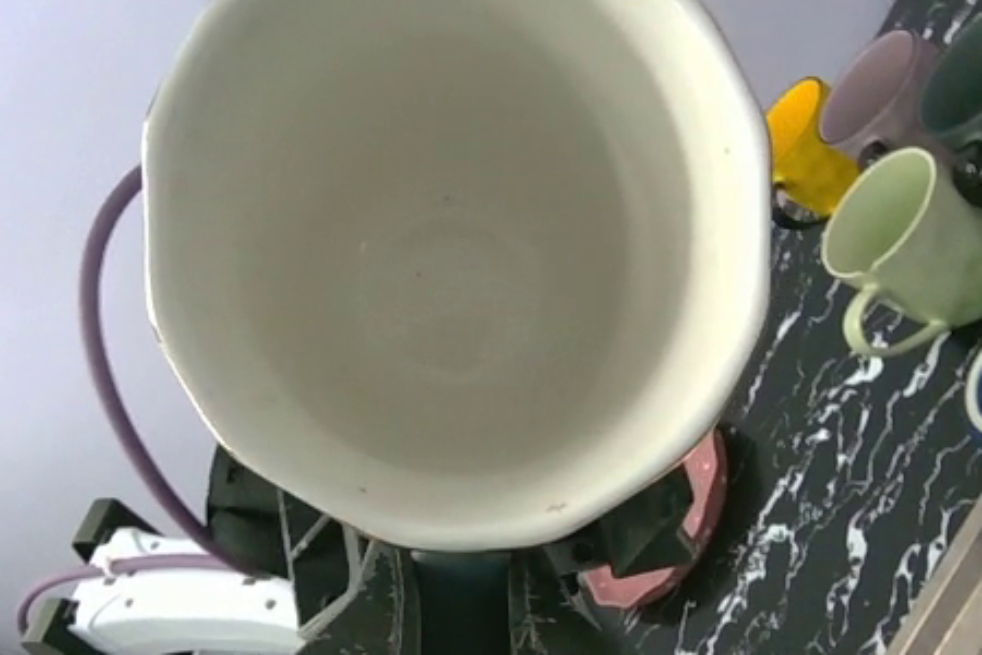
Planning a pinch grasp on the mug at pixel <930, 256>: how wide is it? 10.8 centimeters
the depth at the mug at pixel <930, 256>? 49.5 centimeters
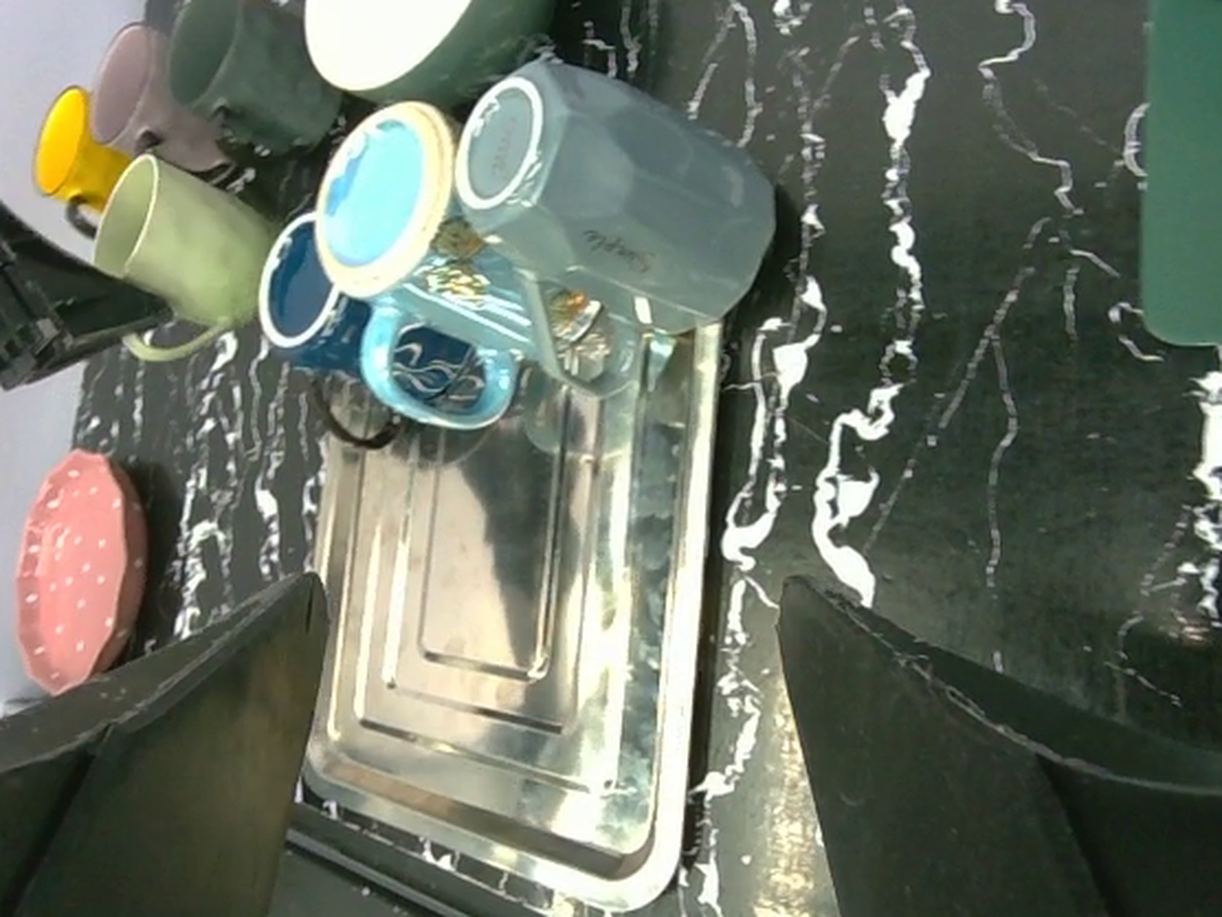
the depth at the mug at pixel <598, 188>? 29.6 centimeters
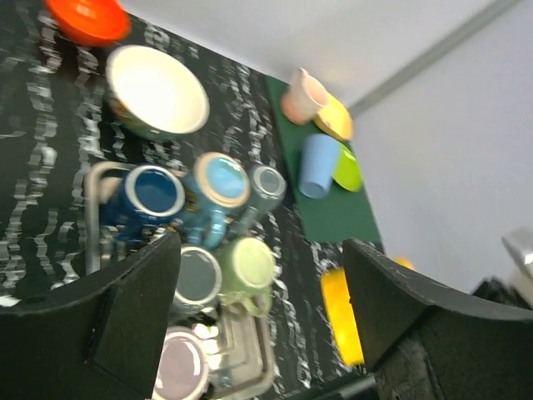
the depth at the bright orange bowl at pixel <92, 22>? 50.7 centimeters
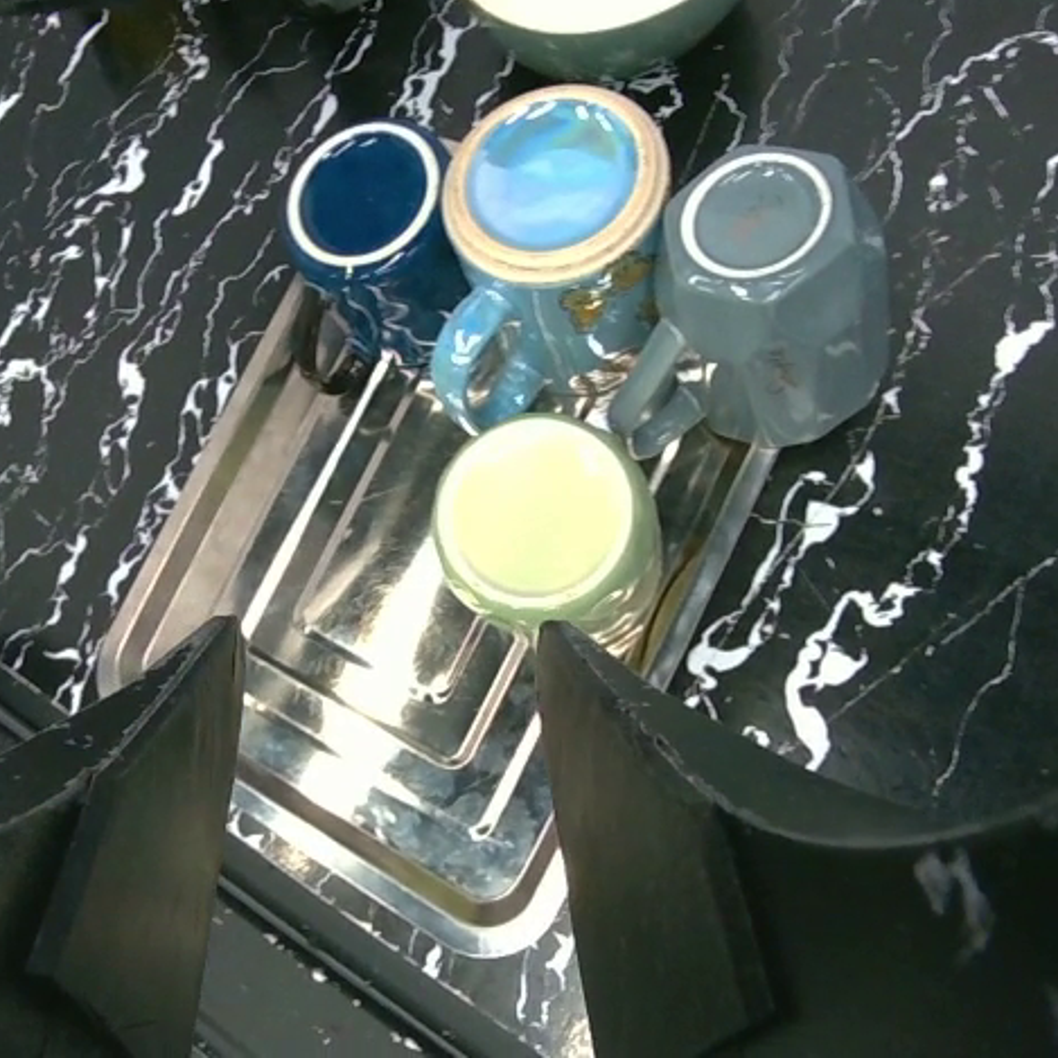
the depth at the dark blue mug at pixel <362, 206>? 38.3 centimeters
